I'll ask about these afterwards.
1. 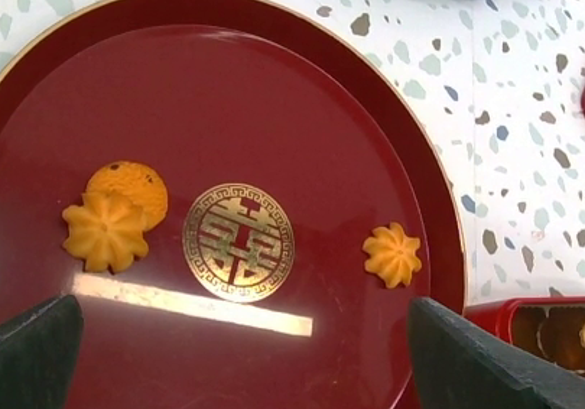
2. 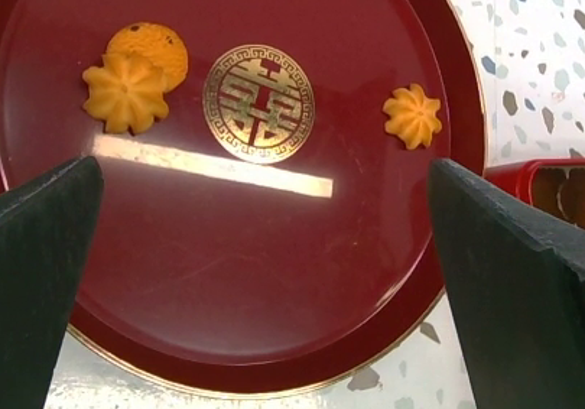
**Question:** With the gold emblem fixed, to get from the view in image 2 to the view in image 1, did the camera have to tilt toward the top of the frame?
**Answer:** yes

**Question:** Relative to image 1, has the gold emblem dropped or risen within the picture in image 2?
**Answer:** risen

